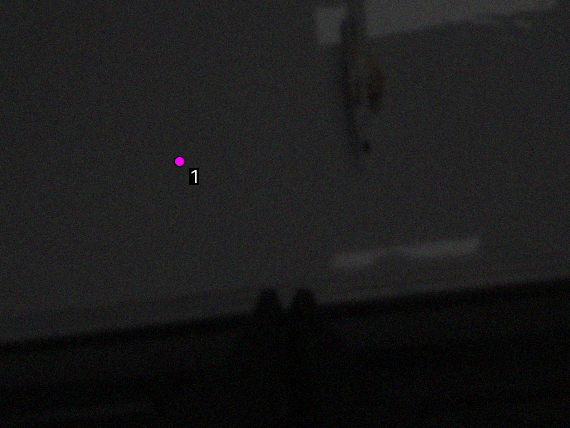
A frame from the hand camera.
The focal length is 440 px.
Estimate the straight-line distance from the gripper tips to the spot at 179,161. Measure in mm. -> 250 mm.
